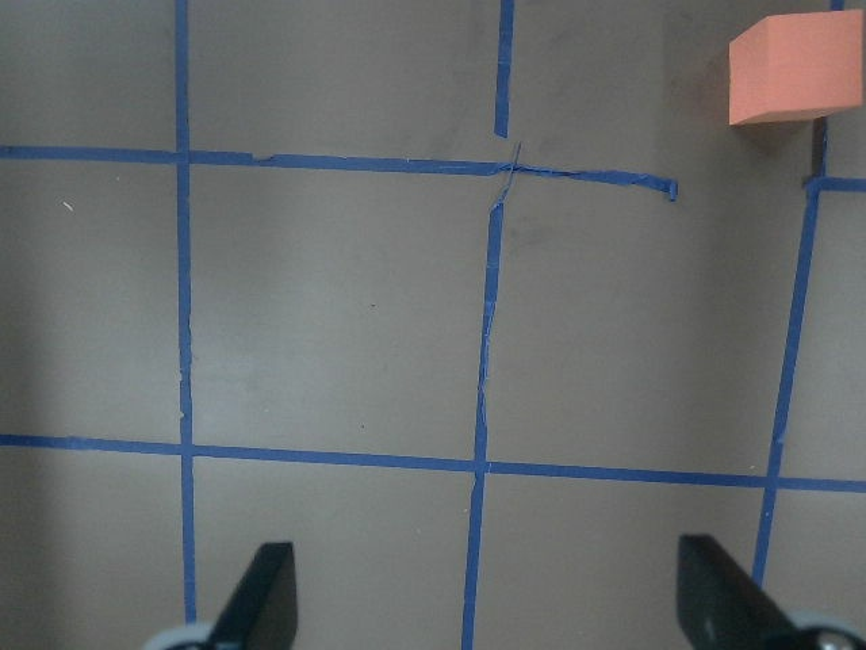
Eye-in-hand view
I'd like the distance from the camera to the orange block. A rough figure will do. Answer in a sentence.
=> The orange block has a depth from the camera of 405 mm.
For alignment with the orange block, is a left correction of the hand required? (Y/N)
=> N.
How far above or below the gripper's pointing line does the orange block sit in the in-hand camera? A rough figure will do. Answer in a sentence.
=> In tool coordinates, the vertical delta from the gripper's pointing axis to the orange block is 200 mm up.
